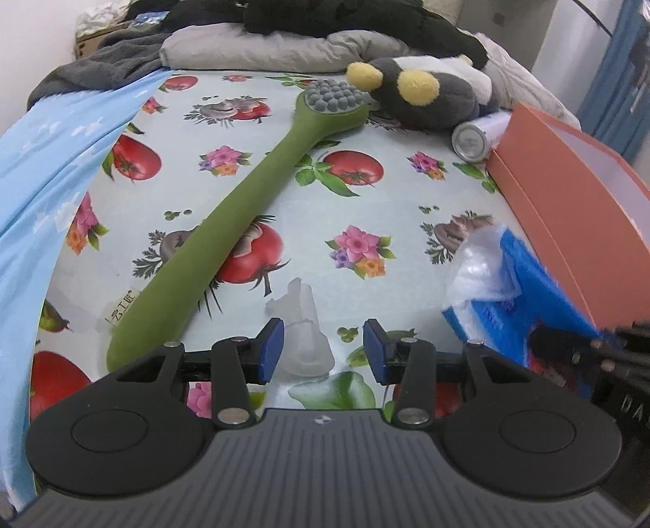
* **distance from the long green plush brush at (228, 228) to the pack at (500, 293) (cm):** 19.6
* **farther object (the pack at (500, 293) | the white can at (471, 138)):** white can
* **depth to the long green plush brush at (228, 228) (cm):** 22.6
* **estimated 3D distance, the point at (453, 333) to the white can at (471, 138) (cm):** 30.0
